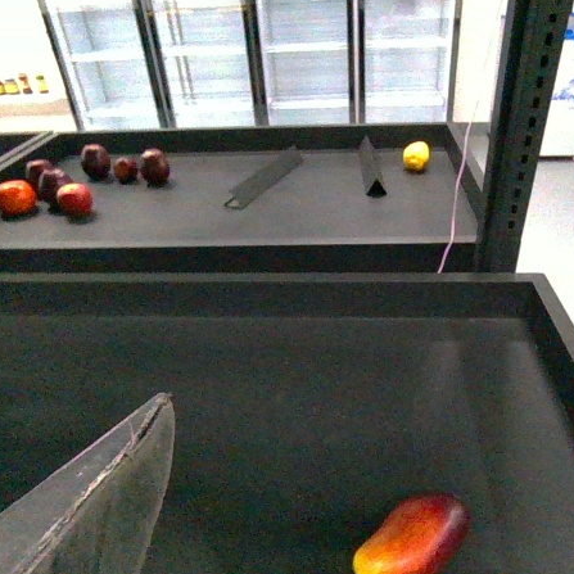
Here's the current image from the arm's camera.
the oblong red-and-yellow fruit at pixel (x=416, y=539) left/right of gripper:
Right
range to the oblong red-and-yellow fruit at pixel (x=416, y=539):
45.9 cm
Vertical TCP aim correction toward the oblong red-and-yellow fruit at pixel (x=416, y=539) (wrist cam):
Down
